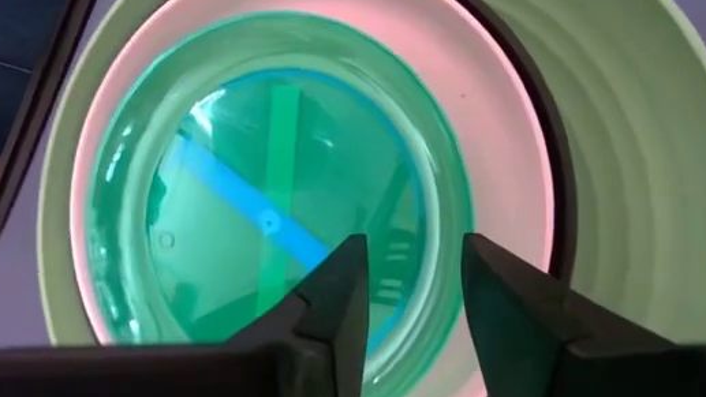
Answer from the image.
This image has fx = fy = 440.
In camera coordinates, the black-rimmed plate @ x=556, y=150 has a depth of 5.2 inches.
The camera's distance to point x=688, y=334 comes out to 5.0 inches.
The white plate @ x=482, y=96 appears at a camera distance of 5.4 inches.
Of point x=467, y=281 and point x=249, y=109, the camera is closer to point x=467, y=281.
